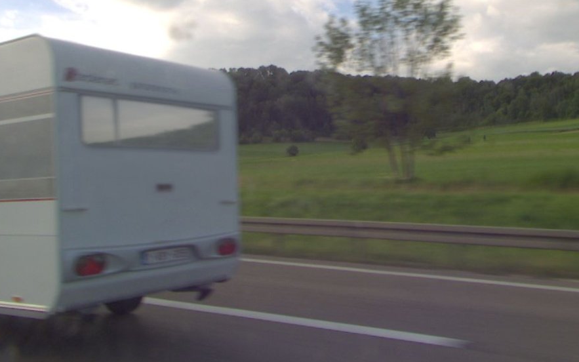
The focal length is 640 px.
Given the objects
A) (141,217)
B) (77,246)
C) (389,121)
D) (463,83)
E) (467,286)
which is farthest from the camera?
(389,121)

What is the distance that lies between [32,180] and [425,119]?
27.5 m

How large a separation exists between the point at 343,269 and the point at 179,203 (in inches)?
272

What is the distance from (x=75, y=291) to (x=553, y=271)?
7.86 meters

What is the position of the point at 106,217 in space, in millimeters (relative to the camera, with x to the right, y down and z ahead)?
(-1254, 238, 4557)

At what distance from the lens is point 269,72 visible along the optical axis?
211 inches

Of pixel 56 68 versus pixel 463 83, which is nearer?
pixel 56 68

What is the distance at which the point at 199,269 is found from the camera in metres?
4.45

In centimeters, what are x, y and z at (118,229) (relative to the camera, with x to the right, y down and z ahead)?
(-115, 32, 448)

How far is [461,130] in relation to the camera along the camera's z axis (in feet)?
101

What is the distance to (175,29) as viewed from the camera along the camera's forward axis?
4587 millimetres

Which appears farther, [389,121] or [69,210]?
[389,121]

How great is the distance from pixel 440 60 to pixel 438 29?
1.66 m

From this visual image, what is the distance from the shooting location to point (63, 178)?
4.84 meters

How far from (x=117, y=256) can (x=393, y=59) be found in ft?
89.6

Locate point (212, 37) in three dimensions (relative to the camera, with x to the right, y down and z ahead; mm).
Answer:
(-576, -1051, 4933)

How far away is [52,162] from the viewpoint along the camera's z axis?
4.84 meters

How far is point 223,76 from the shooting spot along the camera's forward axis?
15.9 feet

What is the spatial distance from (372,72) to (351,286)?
2478 centimetres

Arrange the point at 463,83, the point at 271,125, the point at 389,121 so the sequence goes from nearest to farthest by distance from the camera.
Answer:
the point at 271,125 → the point at 463,83 → the point at 389,121

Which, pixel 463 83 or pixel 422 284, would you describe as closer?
pixel 422 284

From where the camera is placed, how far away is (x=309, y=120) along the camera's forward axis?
5.85 metres

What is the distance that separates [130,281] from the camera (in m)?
4.41
